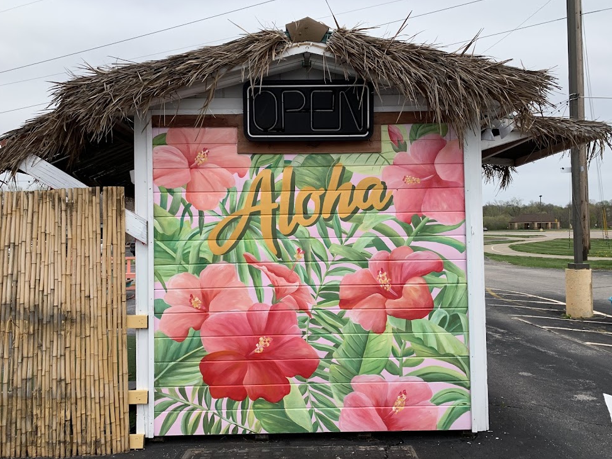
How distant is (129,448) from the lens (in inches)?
142

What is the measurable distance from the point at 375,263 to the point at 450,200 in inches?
36.0

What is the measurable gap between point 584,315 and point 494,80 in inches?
298

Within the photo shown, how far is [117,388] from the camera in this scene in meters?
3.62

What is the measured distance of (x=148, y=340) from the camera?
12.1 ft

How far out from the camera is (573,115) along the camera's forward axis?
9.25m

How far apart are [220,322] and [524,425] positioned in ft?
10.3

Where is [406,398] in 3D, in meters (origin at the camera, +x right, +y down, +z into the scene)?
(0.92, 1.54, 3.73)

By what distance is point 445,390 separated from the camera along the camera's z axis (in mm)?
3739

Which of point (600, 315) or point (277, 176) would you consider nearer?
point (277, 176)

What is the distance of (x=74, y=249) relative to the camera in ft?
11.9

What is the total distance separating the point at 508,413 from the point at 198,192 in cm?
390

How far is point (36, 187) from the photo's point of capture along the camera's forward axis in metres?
4.76

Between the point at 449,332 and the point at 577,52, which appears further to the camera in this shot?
the point at 577,52

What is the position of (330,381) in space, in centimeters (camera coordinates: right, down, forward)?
(22, 138, 373)

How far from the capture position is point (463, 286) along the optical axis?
3771mm

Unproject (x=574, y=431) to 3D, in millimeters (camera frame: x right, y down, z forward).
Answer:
(2555, 1917, 3900)

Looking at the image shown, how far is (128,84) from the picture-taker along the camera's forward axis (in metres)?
3.45

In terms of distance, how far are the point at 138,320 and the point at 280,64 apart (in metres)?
2.60

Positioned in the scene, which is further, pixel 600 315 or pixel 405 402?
pixel 600 315

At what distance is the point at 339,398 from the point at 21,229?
323cm
